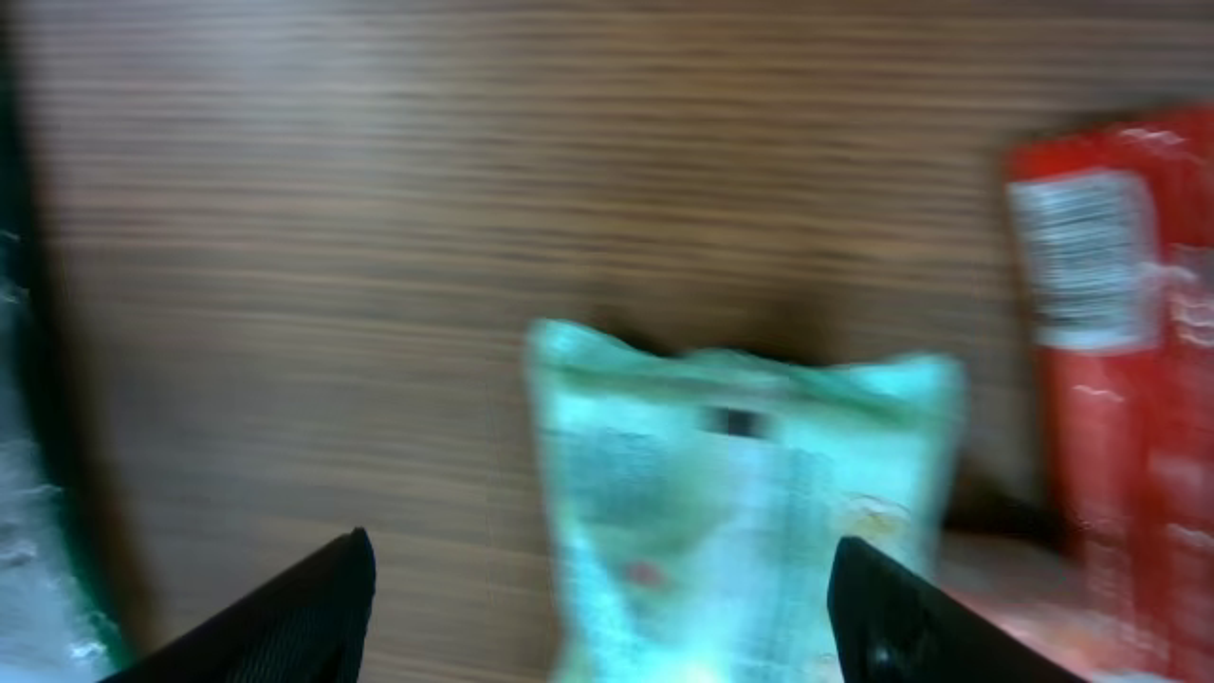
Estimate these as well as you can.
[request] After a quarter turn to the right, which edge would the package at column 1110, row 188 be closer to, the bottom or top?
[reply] bottom
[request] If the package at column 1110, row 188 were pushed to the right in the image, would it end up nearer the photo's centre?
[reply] no
